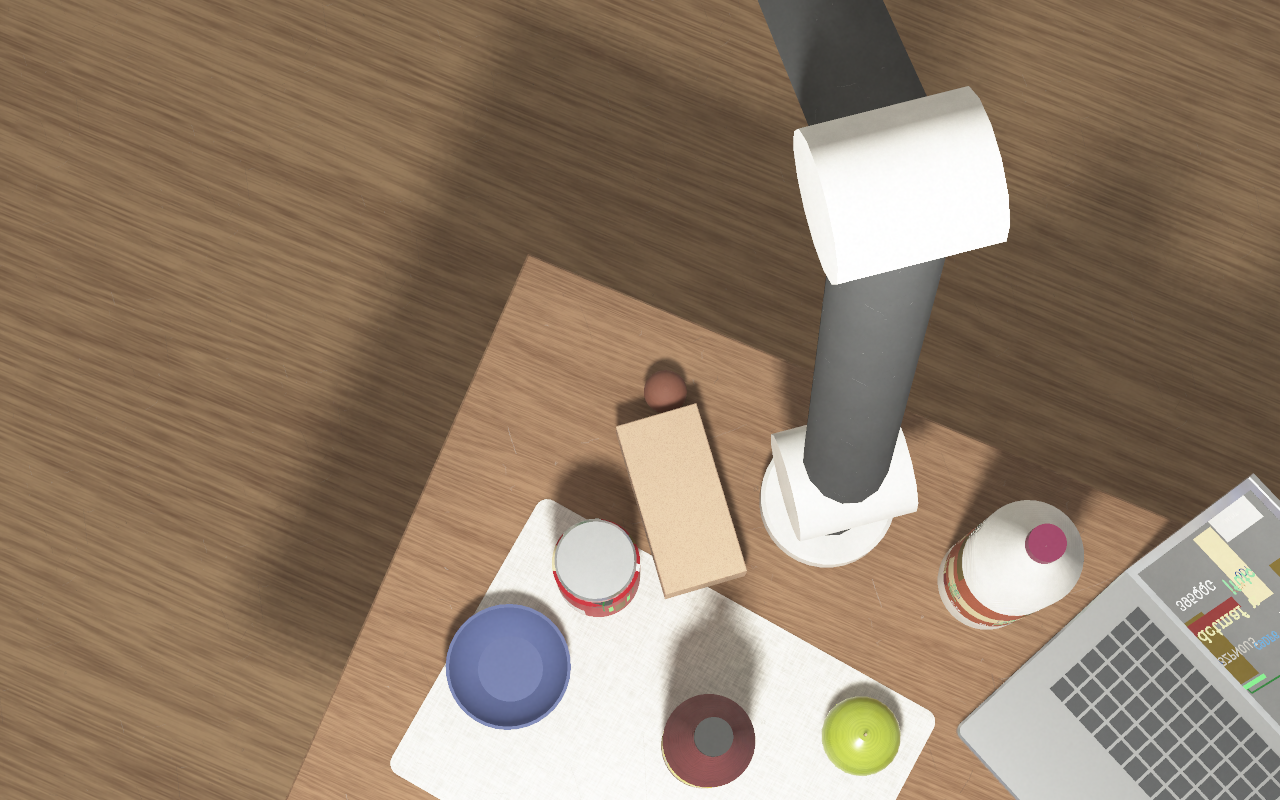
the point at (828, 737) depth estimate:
1.92 m
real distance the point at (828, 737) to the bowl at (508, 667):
0.30 m
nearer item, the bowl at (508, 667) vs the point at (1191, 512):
the bowl at (508, 667)
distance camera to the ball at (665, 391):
1.99 m
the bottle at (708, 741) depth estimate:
1.67 m
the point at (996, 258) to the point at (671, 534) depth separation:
0.90 m
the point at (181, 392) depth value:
2.83 m
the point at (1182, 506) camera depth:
2.80 m
